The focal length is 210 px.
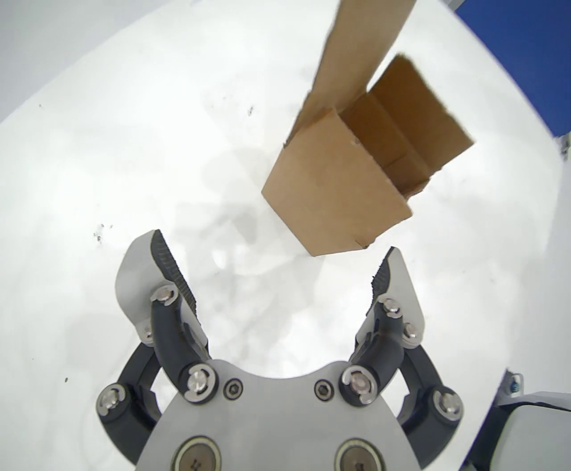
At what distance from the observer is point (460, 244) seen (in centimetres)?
25.5

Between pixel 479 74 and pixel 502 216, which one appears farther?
pixel 479 74

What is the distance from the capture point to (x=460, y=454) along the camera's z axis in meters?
0.219

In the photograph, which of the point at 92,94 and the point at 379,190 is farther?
the point at 92,94

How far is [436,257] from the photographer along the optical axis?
24.3 cm

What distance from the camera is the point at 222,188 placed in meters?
0.193

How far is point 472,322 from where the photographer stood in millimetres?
246

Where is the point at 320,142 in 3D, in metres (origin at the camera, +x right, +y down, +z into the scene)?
(0.022, -0.050, 0.108)

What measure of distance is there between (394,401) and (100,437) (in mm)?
262

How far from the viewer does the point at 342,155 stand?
4.09 inches

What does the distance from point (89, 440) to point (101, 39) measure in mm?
349

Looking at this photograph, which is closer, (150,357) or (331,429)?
(331,429)

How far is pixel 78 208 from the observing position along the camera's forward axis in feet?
0.537

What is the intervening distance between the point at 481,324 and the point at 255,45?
42.0 cm

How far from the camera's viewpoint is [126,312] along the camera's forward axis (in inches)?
2.96

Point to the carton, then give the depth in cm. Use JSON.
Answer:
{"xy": [339, 187], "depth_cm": 11.9}

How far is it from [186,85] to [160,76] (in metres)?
0.025

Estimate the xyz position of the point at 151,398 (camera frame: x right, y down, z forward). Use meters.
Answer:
(-0.046, 0.057, 0.073)
